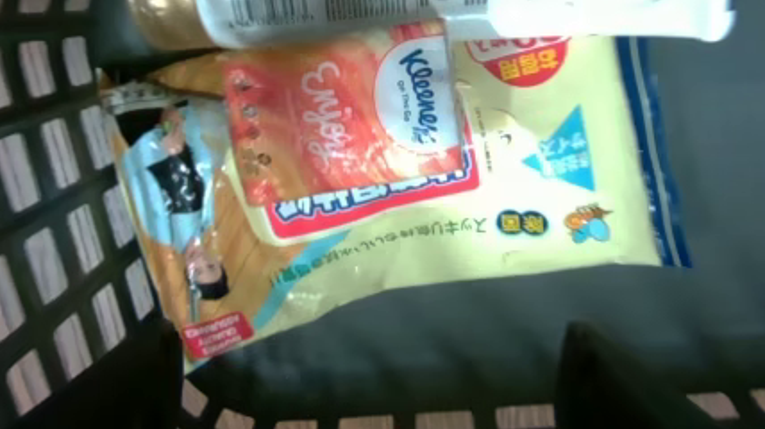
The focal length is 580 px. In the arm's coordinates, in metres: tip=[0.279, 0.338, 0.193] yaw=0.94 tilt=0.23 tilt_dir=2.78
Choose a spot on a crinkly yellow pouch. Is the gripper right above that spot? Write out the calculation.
Crinkly yellow pouch: pixel (558, 199)
Going straight down, the gripper lands at: (376, 181)
Offset right in the image: about 0.069 m
Offset up in the image: about -0.015 m
Image right, in the arm's axes = (cos(yaw), sin(yaw)) = (cos(0.94), sin(0.94)) = (0.590, 0.808)
Image up, in the arm's axes = (-sin(yaw), cos(yaw)) = (-0.808, 0.590)
Move = offset right * image right + offset up * image up = 0.069 * (0.590, 0.808) + (-0.015) * (-0.808, 0.590) = (0.053, 0.047) m
Goal = tip + move = (0.279, 0.338) + (0.053, 0.047) = (0.332, 0.385) m
Distance to move = sqrt(0.053^2 + 0.047^2) = 0.071 m
Lined up (within 0.02 m)? 0.071 >= 0.02, so no
